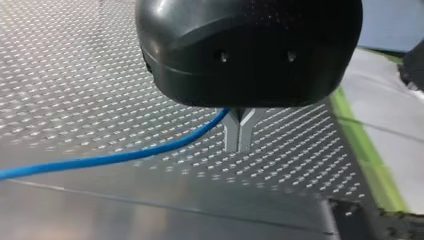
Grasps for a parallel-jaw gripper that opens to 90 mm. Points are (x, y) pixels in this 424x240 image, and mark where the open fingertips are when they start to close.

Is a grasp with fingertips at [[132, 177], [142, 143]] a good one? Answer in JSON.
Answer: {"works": true}

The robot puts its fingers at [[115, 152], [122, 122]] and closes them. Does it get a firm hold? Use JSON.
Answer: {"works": false, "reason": "misses"}

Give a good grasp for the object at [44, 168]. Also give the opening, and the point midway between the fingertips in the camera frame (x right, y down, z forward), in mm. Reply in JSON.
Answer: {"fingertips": [[137, 149], [146, 167]], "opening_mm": 32, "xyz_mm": [-91, 35, 376]}

